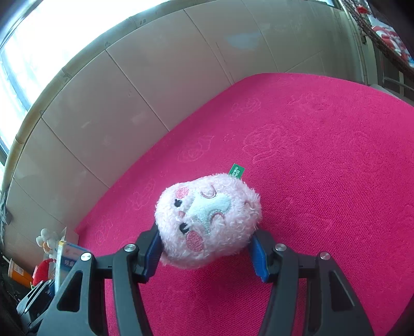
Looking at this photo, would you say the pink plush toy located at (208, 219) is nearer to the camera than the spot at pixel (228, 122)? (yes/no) Yes
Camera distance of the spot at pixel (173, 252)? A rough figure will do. 8 cm
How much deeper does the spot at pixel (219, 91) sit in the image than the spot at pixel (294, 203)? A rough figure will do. 23 cm
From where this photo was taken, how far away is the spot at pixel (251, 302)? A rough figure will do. 8 cm
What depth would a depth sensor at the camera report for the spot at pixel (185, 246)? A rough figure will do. 8 cm
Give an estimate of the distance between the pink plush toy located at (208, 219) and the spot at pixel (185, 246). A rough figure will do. 2 cm
